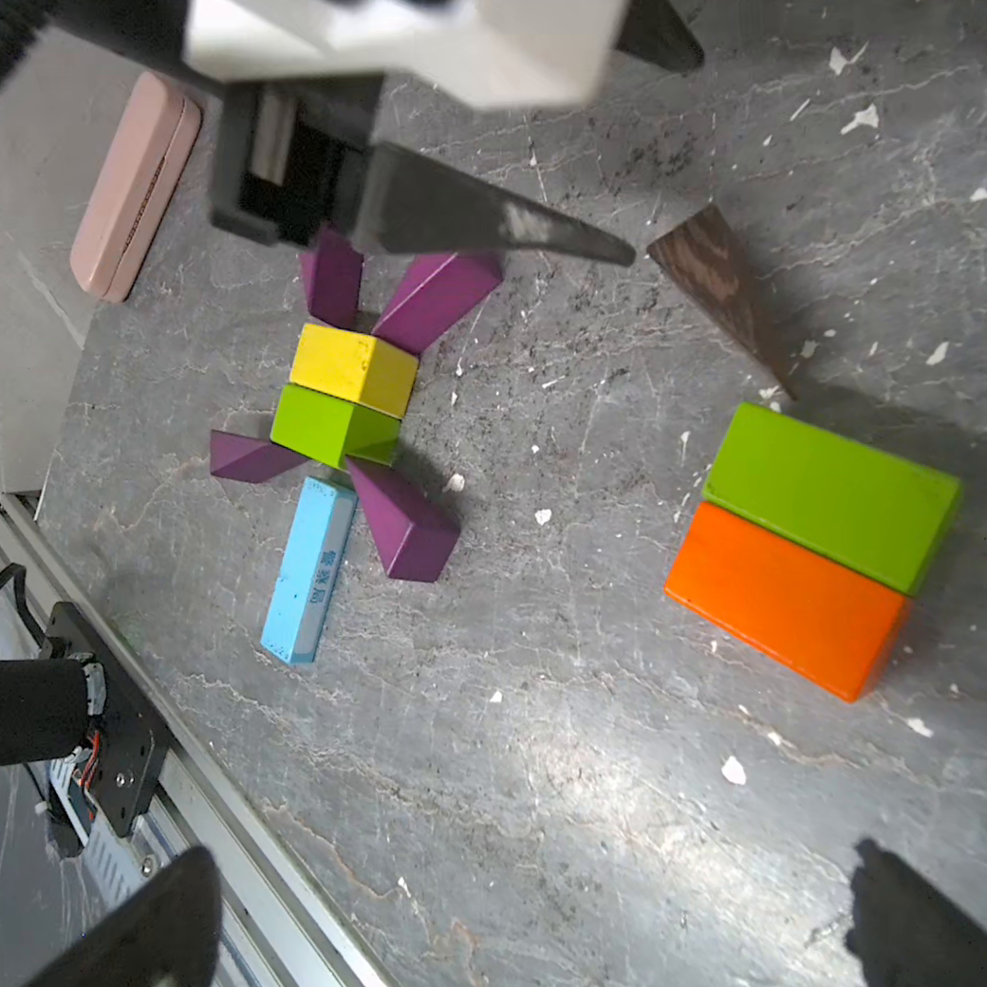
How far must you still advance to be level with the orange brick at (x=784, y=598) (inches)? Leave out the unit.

3.3

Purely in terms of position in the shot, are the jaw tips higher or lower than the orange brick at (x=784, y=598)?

lower

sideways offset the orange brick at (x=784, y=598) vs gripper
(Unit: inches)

2.5 to the right

